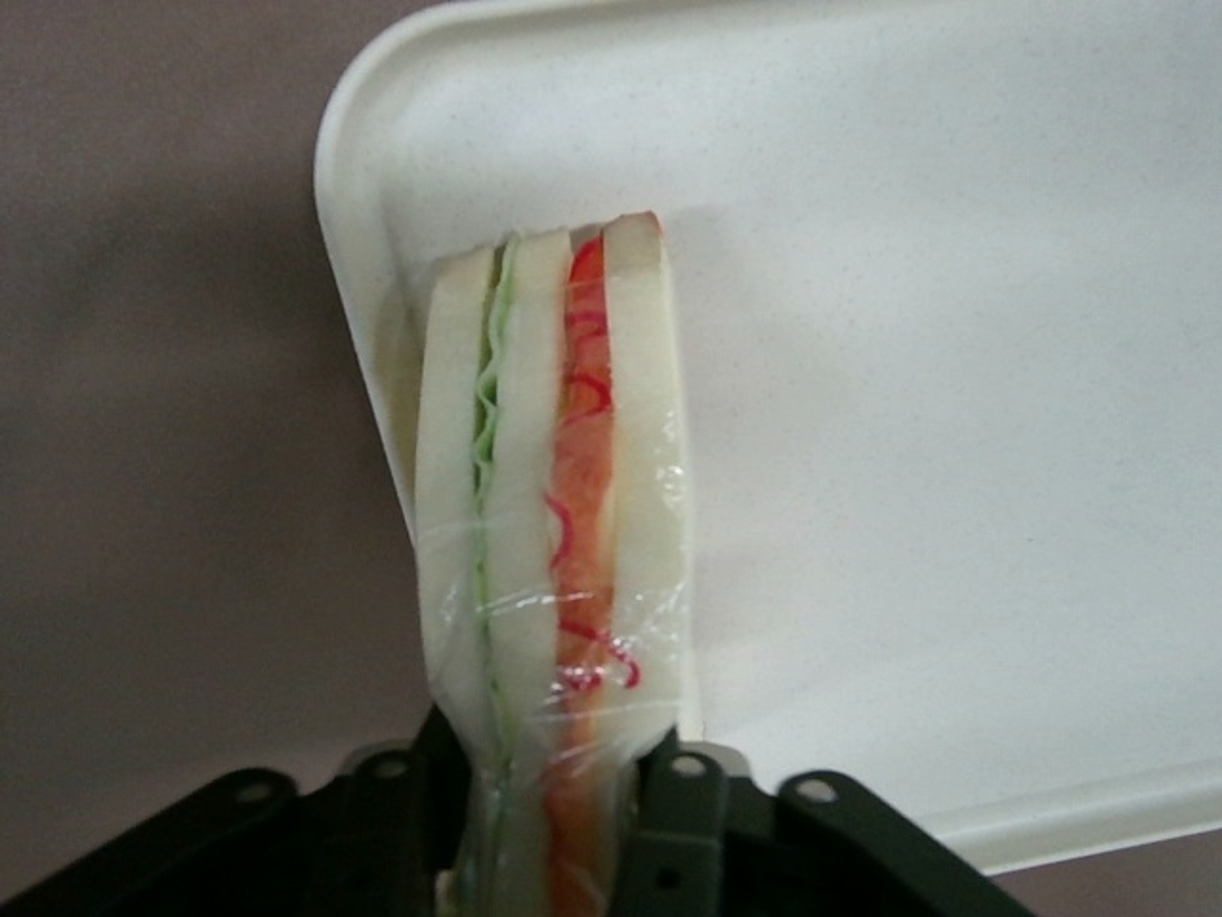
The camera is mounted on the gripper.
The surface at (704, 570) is zero centimetres above the table.
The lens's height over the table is seventeen centimetres.
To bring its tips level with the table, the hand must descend four centimetres.
